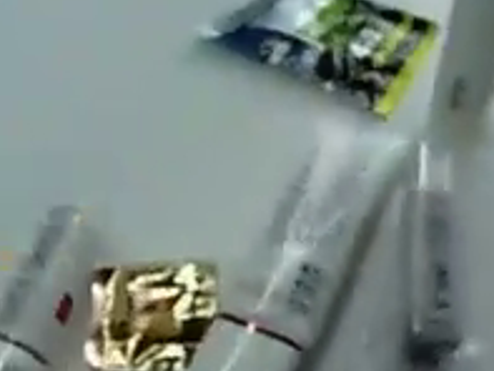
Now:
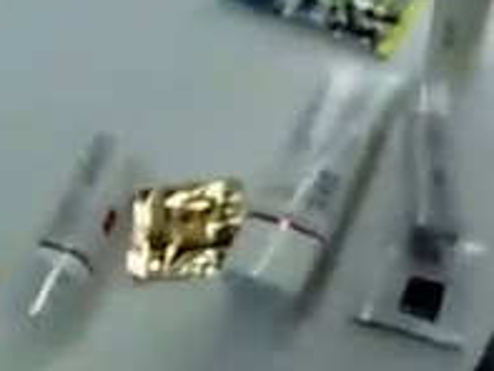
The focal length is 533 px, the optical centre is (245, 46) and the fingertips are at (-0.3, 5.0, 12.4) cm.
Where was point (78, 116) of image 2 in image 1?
[40, 175]
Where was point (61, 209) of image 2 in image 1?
[7, 296]
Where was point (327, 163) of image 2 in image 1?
[310, 253]
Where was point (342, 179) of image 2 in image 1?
[327, 271]
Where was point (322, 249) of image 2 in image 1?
[300, 355]
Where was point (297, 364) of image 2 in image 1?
out of view
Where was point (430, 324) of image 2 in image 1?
out of view
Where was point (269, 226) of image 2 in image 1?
[238, 330]
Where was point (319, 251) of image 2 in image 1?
[297, 359]
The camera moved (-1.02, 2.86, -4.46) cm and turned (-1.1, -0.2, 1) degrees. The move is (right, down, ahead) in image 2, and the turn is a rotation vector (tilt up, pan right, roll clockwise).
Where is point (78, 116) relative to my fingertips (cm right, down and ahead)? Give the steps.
Same point in image 1: (40, 175)
Lens distortion: too large to triangulate
Depth by eye ≈ 35.5 cm
Right of the camera ≈ -11.6 cm
Down from the camera ≈ 4.9 cm
Offset = (right, down, depth) - fingertips = (-11.6, 4.9, 35.5) - (-0.3, 5.0, 12.4) = (-11.3, -0.1, 23.1) cm
Between the fingers? no
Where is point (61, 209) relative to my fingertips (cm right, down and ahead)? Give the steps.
Same point in image 1: (7, 296)
Lens distortion: too large to triangulate
Depth by eye ≈ 26.4 cm
Right of the camera ≈ -9.9 cm
Down from the camera ≈ 8.7 cm
Offset = (right, down, depth) - fingertips = (-9.9, 8.7, 26.4) - (-0.3, 5.0, 12.4) = (-9.6, 3.7, 14.0) cm
Between the fingers? no
